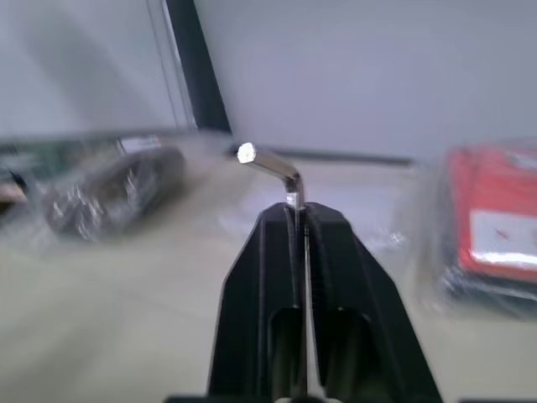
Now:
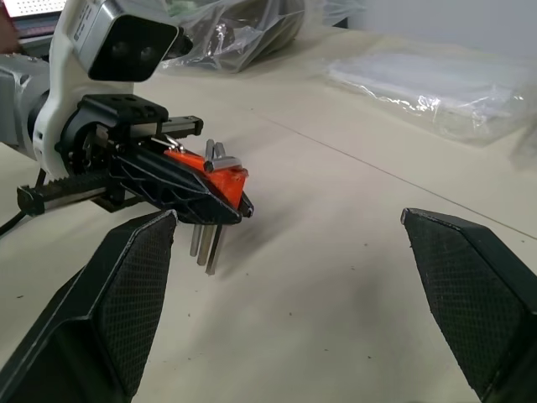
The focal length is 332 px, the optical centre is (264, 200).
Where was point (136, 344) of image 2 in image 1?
on the gripper
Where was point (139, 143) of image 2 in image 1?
out of view
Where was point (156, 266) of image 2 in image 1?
on the gripper
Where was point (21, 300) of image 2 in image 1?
out of view
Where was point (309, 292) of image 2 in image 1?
out of view
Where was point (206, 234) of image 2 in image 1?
out of view
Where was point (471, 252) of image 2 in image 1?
on the gripper
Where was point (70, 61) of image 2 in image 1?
out of view
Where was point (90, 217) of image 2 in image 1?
out of view
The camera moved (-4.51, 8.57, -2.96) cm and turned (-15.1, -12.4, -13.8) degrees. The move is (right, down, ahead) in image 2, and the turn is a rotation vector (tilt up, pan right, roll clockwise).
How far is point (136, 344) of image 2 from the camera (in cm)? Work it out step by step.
Match in image 1: it moves with the camera, so can't triangulate
Depth by eye ≈ 7.1 cm
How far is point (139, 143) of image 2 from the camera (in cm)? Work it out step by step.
Match in image 1: out of view, so can't triangulate
Depth by eye ≈ 17.9 cm
